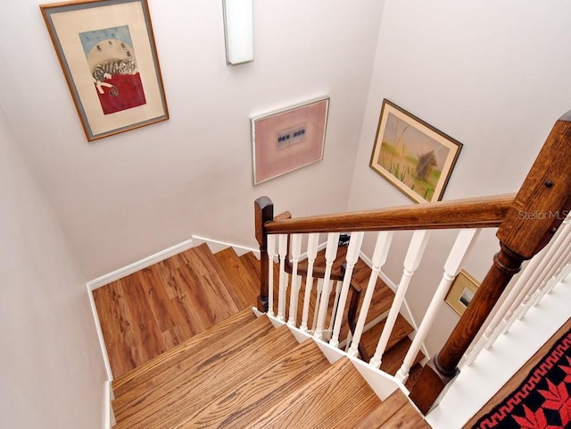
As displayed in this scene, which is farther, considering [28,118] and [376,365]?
[28,118]

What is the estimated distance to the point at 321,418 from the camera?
1347 mm

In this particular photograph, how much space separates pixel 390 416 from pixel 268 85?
243 centimetres

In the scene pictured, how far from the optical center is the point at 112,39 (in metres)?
2.13

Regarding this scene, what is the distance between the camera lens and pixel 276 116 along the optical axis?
3.12 metres

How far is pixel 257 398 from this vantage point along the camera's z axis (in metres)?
1.70

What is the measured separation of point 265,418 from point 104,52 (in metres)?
2.05

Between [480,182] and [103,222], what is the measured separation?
2812 millimetres

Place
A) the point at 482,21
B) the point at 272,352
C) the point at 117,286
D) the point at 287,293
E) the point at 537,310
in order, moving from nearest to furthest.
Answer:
1. the point at 537,310
2. the point at 272,352
3. the point at 482,21
4. the point at 117,286
5. the point at 287,293

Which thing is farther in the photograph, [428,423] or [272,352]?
[272,352]

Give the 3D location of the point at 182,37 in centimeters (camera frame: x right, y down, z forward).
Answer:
(-64, -110, 237)

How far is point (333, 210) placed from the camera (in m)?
4.42

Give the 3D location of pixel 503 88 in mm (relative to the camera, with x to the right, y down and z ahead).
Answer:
(1436, -831, 2510)

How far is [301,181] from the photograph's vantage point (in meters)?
3.85

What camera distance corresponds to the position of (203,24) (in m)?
2.40

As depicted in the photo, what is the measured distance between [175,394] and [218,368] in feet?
0.87

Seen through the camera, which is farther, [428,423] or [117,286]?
[117,286]

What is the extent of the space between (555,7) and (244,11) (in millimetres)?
1795

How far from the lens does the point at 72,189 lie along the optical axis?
2471 millimetres

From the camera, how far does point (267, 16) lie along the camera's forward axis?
2.60 meters

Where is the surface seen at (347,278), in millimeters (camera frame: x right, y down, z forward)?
(236, 243, 1451)

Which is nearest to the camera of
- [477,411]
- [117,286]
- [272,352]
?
[477,411]

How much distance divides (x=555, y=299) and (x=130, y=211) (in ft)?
8.52
